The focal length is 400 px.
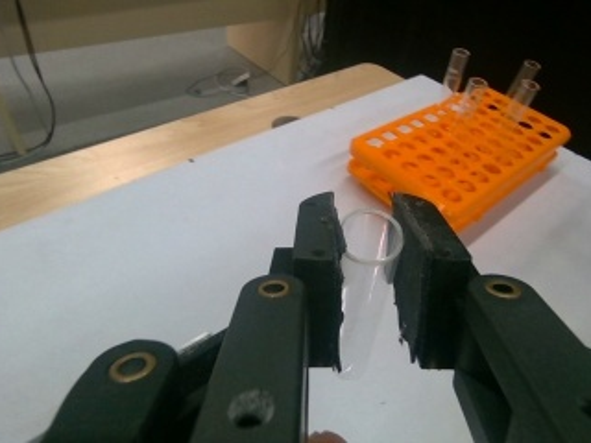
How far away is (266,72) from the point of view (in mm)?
2082

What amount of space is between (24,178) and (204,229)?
0.648ft

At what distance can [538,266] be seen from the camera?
34.1 centimetres

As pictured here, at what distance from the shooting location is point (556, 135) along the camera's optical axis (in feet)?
1.36

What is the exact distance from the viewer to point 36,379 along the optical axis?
0.25m

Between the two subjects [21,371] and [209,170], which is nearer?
[21,371]

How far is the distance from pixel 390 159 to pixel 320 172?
3.21 inches

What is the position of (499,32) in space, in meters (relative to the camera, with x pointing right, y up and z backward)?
(0.545, 0.506, -1.030)

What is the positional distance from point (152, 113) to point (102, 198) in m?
1.47

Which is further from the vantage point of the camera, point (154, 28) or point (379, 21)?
point (154, 28)

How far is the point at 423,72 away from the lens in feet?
4.21

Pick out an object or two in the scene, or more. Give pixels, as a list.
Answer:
- clear test tube [362, 285]

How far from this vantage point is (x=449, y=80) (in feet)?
1.30

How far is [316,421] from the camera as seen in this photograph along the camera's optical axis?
0.788 ft

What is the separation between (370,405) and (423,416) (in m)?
0.03

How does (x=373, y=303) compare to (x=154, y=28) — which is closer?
(x=373, y=303)

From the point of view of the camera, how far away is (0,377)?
0.25m

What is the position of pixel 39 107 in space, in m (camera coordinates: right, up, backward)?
(-0.983, 0.438, -1.605)
